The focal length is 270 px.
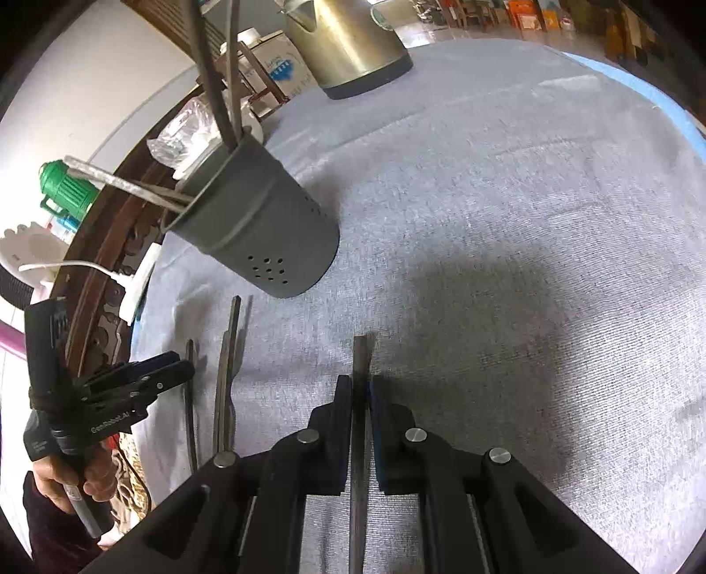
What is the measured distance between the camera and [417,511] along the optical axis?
0.102 meters

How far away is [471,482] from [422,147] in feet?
0.754

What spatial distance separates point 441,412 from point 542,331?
6.2 centimetres

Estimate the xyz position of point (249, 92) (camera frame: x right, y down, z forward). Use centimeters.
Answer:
(-57.7, -117.4, 101.2)

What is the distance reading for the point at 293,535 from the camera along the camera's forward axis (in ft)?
0.146

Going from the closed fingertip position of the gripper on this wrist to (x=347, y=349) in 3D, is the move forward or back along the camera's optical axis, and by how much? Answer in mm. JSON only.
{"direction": "forward", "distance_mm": 24}

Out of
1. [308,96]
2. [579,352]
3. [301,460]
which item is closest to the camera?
[301,460]

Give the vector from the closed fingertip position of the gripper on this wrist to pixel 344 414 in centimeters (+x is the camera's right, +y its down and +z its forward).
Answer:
(-0.6, 0.1, -3.5)

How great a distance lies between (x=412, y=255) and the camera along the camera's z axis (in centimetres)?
15.7

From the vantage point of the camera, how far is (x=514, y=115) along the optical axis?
161 mm

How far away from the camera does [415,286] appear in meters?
0.148

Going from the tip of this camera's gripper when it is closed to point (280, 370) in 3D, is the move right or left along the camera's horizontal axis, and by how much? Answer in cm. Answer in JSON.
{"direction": "left", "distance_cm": 5.1}

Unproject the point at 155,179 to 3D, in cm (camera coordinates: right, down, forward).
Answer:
(-46.0, -30.1, 43.6)

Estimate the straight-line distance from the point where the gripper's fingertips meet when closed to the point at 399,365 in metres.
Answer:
0.023

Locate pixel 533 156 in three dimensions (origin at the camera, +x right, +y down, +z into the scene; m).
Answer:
(0.126, -0.111, 0.140)

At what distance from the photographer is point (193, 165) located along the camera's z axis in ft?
1.016

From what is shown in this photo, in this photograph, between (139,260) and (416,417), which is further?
(139,260)

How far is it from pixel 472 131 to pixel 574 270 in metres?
0.147

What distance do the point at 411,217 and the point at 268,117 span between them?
523 millimetres

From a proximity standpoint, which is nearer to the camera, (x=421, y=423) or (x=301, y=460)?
(x=301, y=460)

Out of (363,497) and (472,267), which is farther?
(472,267)

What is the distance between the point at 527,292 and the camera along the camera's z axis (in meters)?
0.117

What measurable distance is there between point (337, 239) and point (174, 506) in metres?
0.181

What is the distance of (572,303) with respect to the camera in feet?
0.336

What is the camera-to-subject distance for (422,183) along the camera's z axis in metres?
0.177

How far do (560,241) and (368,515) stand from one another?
178 mm

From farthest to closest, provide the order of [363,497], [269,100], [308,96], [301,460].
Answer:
[269,100]
[308,96]
[363,497]
[301,460]
